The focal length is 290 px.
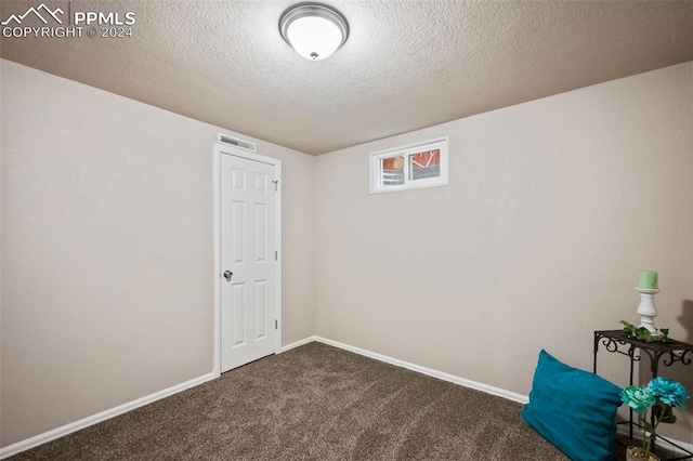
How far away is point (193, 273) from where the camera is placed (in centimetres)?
277

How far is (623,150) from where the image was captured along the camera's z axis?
2.08 metres

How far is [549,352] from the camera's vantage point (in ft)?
7.66

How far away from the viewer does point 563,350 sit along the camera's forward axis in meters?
2.28

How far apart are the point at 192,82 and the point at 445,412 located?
10.3 ft

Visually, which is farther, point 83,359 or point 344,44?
point 83,359

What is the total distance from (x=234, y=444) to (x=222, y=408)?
18.9 inches

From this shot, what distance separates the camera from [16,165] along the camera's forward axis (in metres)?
1.89

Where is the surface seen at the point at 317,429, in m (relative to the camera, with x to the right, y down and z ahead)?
(-0.20, 1.42, 2.10)

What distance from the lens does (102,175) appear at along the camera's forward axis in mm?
2242

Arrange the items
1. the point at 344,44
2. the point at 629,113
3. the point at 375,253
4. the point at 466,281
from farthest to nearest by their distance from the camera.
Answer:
1. the point at 375,253
2. the point at 466,281
3. the point at 629,113
4. the point at 344,44

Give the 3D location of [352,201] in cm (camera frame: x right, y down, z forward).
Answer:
(7, -36, 364)

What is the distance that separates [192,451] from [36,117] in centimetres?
243

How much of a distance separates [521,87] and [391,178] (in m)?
1.50

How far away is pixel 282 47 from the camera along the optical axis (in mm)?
1729

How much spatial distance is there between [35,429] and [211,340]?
122 cm

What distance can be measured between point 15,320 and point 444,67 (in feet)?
10.6

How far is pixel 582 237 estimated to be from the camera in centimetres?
222

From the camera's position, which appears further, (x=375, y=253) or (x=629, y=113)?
(x=375, y=253)

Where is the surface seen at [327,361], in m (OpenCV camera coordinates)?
(-0.21, 1.46, 3.25)

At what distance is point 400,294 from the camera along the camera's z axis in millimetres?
3211

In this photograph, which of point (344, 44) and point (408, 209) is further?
point (408, 209)

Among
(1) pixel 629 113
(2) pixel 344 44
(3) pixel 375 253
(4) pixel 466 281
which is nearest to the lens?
(2) pixel 344 44
